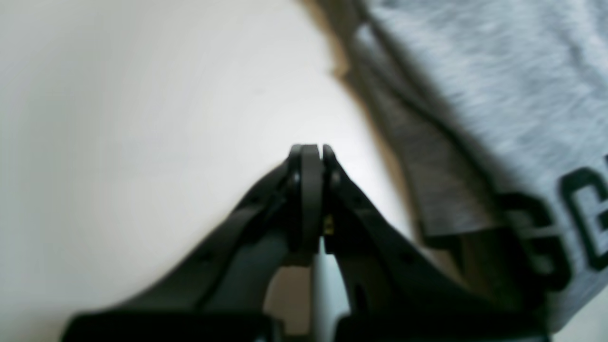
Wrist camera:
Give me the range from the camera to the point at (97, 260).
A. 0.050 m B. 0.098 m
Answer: B
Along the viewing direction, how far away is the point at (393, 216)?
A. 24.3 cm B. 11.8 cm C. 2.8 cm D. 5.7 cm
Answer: B
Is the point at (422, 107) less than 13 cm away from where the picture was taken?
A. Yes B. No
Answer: A
